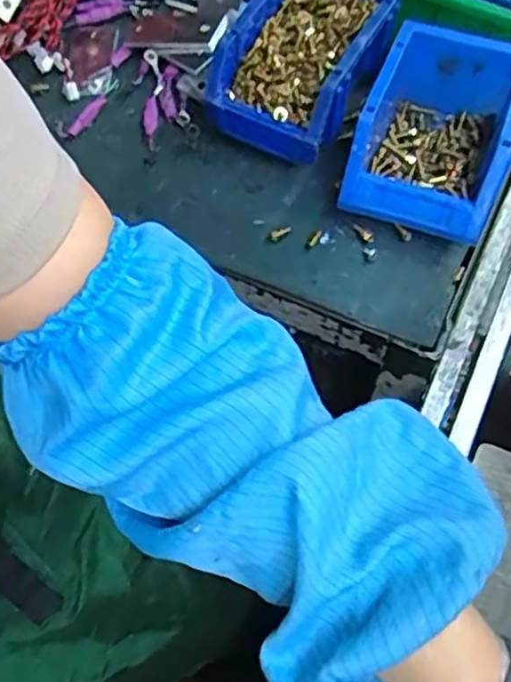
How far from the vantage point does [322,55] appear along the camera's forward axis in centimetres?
55.3

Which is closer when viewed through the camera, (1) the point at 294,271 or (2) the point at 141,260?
(2) the point at 141,260

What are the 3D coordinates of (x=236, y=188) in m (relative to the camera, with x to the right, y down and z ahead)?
(-0.015, -0.124, 0.557)

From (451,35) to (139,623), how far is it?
1.740ft

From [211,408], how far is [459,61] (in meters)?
0.410

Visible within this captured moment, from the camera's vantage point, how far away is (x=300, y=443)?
0.260m

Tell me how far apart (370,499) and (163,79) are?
462 mm

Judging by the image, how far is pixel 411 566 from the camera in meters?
0.249

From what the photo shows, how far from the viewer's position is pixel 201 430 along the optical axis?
27.1cm

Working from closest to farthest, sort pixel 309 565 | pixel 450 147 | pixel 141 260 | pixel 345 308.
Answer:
pixel 309 565 < pixel 141 260 < pixel 345 308 < pixel 450 147

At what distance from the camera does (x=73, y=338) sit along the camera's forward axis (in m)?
0.256

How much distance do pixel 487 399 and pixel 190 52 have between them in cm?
38.5

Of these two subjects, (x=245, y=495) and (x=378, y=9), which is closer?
(x=245, y=495)

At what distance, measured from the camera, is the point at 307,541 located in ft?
0.789

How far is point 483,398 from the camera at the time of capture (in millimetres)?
519

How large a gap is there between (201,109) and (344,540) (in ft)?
1.427

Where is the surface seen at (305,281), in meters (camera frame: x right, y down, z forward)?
(0.038, -0.045, 0.511)

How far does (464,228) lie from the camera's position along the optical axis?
48.8cm

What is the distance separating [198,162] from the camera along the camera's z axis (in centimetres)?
57.0

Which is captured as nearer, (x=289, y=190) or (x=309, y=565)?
(x=309, y=565)

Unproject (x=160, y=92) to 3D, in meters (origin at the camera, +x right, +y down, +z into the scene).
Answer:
(-0.083, -0.216, 0.597)

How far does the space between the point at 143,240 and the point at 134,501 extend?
0.118m

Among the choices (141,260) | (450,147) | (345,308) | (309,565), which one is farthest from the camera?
(450,147)
